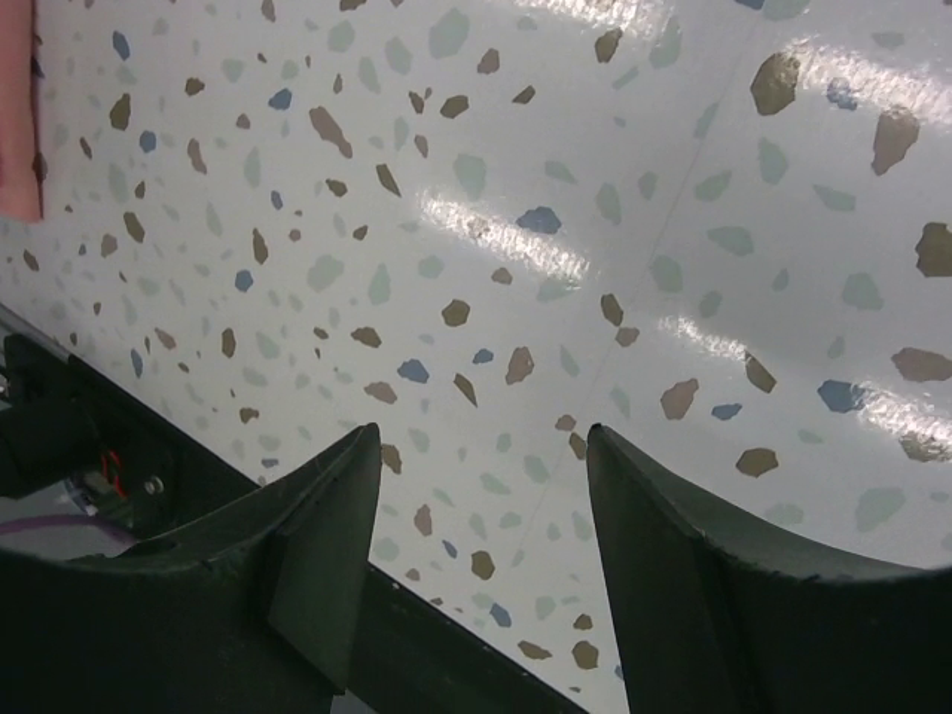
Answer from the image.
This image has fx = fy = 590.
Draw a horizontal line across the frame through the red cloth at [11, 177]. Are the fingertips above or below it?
Below

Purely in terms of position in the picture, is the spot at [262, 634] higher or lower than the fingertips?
Lower

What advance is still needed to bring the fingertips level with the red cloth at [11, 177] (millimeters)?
About 257 mm

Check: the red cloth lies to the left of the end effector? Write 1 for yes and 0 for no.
1

